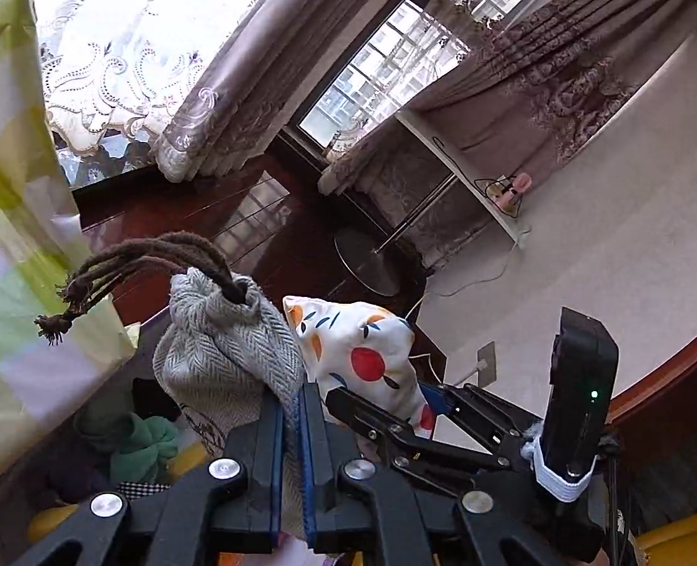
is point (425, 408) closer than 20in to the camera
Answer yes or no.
Yes.
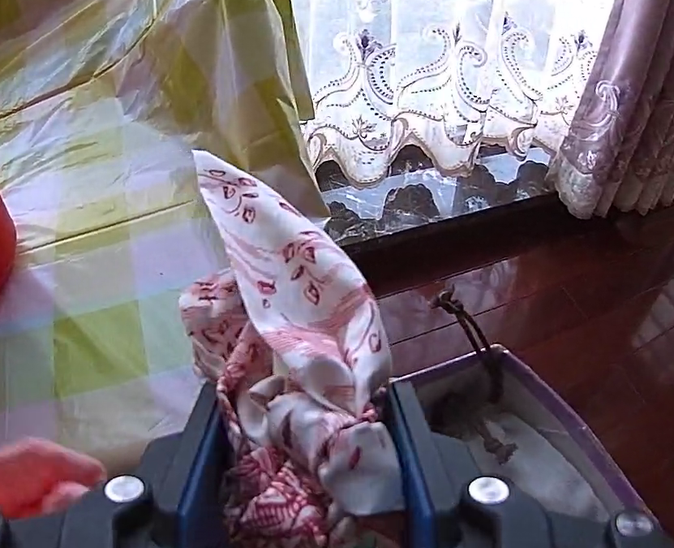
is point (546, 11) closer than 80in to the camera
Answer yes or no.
Yes.
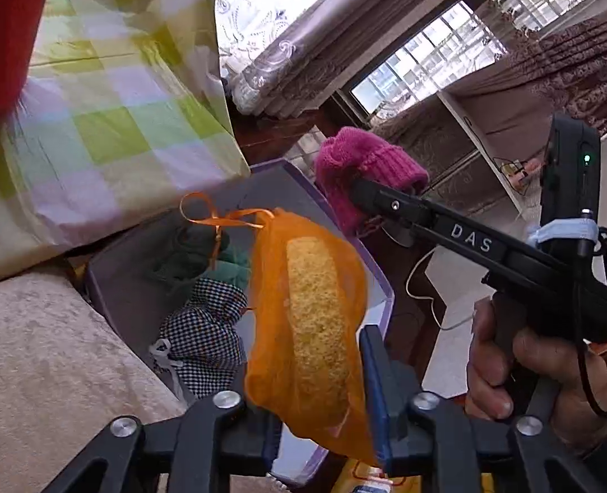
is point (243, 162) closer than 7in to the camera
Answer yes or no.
No.
